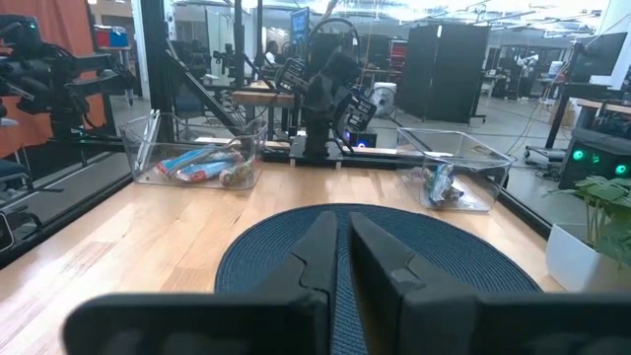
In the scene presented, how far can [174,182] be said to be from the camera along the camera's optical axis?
23.74 inches

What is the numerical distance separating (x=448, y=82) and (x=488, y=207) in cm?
480.2

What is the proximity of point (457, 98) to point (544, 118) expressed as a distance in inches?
50.48

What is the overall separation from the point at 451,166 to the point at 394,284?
1.717ft

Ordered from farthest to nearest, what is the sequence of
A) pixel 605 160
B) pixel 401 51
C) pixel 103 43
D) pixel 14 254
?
pixel 401 51
pixel 103 43
pixel 605 160
pixel 14 254

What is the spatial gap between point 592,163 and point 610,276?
11.720 ft

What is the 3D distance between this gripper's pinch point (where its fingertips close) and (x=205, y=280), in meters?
0.300

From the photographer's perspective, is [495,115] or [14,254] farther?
[495,115]

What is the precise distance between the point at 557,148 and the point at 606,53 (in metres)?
1.463

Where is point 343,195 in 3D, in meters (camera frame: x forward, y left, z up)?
(0.606, -0.053, -0.036)

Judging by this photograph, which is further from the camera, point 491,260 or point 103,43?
point 103,43

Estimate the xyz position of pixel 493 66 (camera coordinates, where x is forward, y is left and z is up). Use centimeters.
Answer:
(480.2, -271.5, 168.3)

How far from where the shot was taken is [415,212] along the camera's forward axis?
0.558m

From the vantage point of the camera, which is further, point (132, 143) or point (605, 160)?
point (605, 160)

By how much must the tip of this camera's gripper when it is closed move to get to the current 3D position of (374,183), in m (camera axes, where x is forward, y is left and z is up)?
(0.562, -0.113, 0.004)

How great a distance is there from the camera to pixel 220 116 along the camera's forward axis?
0.730 metres

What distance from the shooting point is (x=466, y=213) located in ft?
1.842

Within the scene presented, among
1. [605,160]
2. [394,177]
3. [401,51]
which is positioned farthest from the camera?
[401,51]

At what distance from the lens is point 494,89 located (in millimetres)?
4855

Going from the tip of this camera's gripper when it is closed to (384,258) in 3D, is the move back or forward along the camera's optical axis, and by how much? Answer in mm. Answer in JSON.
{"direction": "back", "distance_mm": 37}

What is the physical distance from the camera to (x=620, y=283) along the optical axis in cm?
33.4

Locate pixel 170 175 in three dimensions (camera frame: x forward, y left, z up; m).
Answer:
(0.602, 0.277, 0.003)

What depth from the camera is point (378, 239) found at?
0.081m

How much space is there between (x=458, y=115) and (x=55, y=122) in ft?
16.850

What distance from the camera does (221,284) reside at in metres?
0.354

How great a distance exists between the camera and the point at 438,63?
186.93 inches

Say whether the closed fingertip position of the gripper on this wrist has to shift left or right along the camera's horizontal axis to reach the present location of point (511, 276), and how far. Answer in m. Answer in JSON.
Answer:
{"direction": "right", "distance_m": 0.238}
